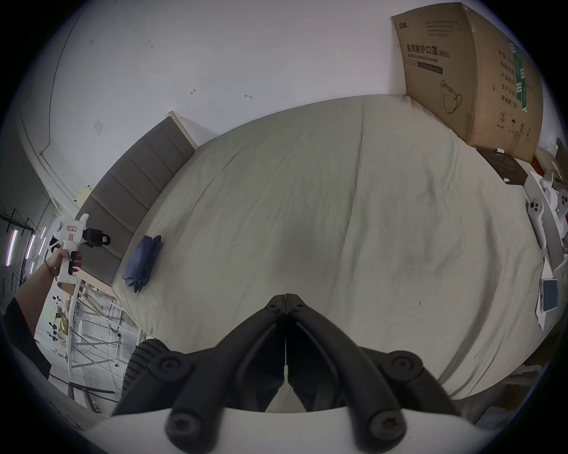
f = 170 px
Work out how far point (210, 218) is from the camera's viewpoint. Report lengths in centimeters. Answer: That's 43.7 centimeters.
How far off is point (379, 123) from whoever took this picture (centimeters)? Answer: 44.0 centimeters or so.
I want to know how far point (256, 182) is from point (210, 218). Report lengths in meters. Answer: I get 0.163 meters.
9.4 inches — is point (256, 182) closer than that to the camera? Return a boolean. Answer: false
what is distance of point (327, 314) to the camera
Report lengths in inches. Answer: It's about 8.3 inches away.
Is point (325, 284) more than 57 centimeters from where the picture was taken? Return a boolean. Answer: false
